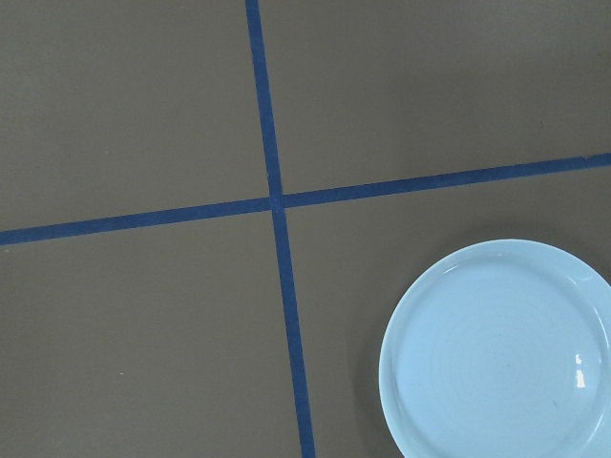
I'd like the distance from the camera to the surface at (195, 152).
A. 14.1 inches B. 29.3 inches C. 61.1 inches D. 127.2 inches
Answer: A. 14.1 inches
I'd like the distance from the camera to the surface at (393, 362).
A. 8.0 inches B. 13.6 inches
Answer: B. 13.6 inches
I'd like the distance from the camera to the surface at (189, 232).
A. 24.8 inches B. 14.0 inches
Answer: B. 14.0 inches
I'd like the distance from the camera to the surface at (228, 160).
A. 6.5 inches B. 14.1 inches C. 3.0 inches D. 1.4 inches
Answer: B. 14.1 inches
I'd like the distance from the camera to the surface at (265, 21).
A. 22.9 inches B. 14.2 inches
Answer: B. 14.2 inches
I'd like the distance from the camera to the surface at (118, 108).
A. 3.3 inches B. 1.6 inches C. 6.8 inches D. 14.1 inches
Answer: D. 14.1 inches
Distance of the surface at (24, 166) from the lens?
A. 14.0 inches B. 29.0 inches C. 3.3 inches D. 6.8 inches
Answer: A. 14.0 inches
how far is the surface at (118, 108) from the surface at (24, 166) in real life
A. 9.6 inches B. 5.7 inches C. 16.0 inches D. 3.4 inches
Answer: D. 3.4 inches
